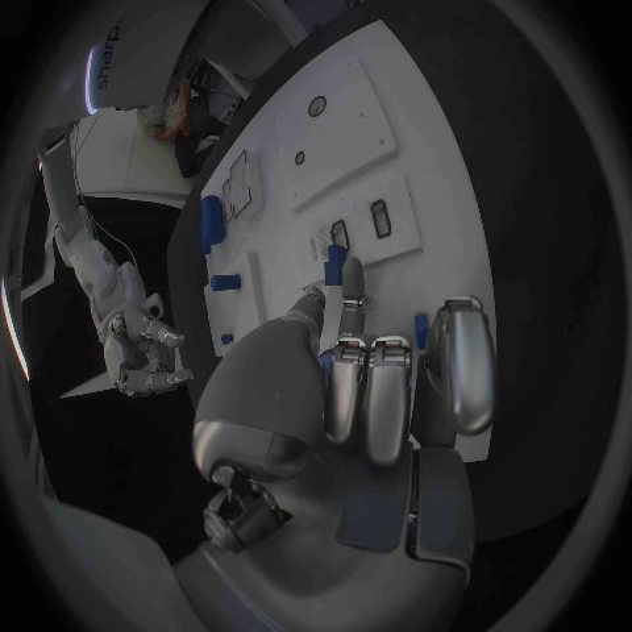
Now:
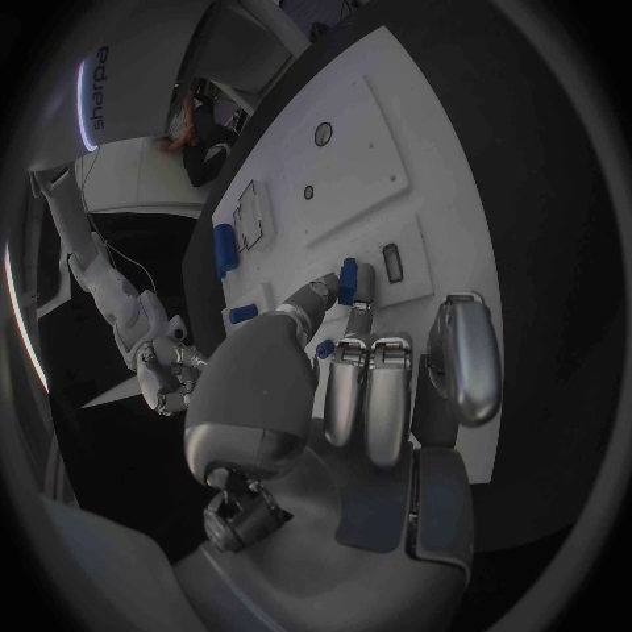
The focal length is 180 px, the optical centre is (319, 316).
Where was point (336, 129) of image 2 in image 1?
[330, 102]
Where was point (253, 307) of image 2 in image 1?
[236, 277]
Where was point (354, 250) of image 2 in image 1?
[343, 209]
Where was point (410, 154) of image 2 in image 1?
[398, 124]
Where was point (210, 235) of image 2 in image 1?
[197, 209]
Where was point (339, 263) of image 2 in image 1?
[327, 224]
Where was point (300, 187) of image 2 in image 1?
[292, 154]
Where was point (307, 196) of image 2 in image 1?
[298, 162]
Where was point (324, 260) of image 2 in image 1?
[312, 221]
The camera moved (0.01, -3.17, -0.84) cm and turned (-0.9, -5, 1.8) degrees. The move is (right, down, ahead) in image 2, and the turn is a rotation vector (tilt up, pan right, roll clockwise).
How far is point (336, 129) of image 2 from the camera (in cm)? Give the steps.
Match in image 1: (330, 102)
Lens distortion: too large to triangulate
Depth by eye ≈ 13.4 cm
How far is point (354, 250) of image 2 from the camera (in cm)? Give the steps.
Match in image 1: (343, 209)
Lens distortion: too large to triangulate
Depth by eye ≈ 14.7 cm
